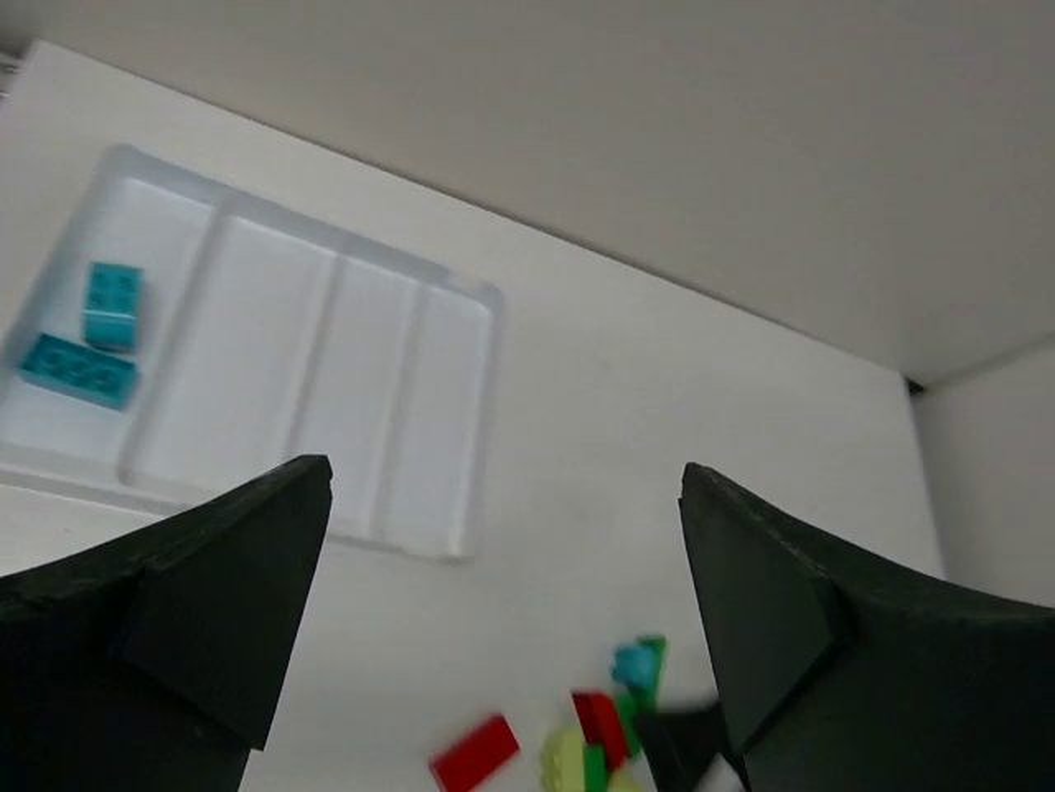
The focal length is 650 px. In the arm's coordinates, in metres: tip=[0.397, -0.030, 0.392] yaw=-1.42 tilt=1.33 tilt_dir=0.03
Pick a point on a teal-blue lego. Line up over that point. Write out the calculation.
Teal-blue lego: at (63, 367)
Spot straight below the gripper: (280, 616)
Gap right in the picture ≈ -0.169 m
Gap up in the picture ≈ 0.152 m
Picture right, in the arm's axes = (cos(yaw), sin(yaw)) = (cos(-1.42), sin(-1.42)) = (0.150, -0.989)
Picture up, in the arm's axes = (-sin(yaw), cos(yaw)) = (0.989, 0.150)
Move = gap right × picture right + gap up × picture up = -0.169 × (0.150, -0.989) + 0.152 × (0.989, 0.150) = (0.125, 0.190) m
New position = tip + move = (0.397, -0.030) + (0.125, 0.190) = (0.522, 0.160) m
Distance to move = √(0.125² + 0.190²) = 0.227 m
Lined up to begin with (within 0.02 m)? 0.227 ≥ 0.02, so no
